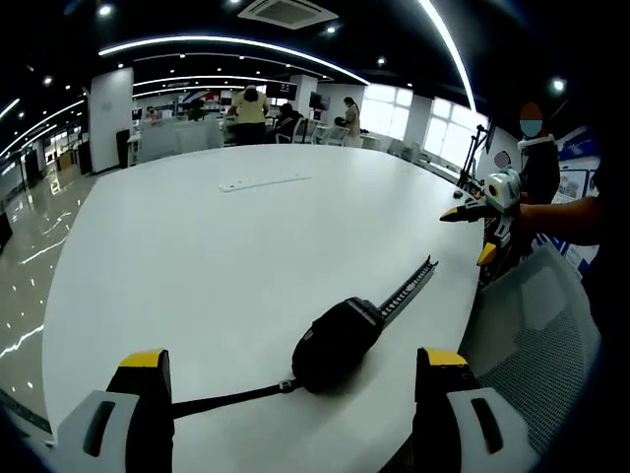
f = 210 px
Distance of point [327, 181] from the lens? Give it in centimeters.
About 65.8 centimeters.
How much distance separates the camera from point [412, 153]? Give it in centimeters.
About 364.3 centimeters.
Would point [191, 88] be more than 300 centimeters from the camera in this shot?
Yes.
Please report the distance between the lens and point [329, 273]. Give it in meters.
About 0.307 meters.
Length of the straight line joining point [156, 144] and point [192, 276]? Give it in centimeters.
About 96.9 centimeters.
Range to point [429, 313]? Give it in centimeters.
About 26.1 centimeters.
